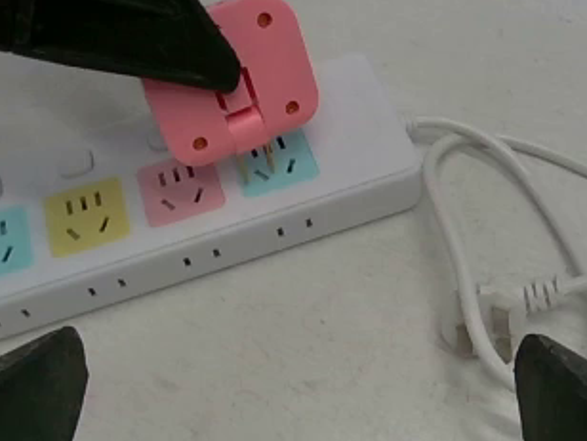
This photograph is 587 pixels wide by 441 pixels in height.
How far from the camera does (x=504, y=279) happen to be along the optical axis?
32.0cm

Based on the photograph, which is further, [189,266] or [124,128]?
[124,128]

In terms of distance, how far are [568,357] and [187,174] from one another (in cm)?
23.2

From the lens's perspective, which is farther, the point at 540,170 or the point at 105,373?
the point at 540,170

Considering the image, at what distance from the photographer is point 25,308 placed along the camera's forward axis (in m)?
0.32

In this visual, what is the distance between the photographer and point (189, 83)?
282 mm

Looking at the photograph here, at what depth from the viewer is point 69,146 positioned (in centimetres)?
34.9

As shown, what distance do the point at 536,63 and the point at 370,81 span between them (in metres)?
0.10

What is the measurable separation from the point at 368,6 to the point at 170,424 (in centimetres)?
25.4

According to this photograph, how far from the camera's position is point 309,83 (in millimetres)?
304

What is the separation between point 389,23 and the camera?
415 millimetres

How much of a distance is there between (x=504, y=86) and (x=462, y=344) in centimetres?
14.6

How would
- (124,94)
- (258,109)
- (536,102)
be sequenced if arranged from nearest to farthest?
1. (258,109)
2. (536,102)
3. (124,94)

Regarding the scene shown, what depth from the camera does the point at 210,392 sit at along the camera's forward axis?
307 mm

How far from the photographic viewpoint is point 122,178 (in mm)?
336

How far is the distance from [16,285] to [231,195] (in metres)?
0.10

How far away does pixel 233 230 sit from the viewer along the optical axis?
31.7 centimetres

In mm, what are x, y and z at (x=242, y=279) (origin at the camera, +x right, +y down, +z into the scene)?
(-22, 27, 335)

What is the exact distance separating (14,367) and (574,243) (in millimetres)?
261

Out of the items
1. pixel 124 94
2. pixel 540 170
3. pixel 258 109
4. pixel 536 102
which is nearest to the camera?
pixel 258 109

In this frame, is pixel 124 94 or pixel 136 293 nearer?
pixel 136 293

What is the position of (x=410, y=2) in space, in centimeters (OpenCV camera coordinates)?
(6.6, -12.1, 42.2)

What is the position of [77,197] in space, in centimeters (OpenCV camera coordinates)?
(-9.4, -1.0, 33.2)
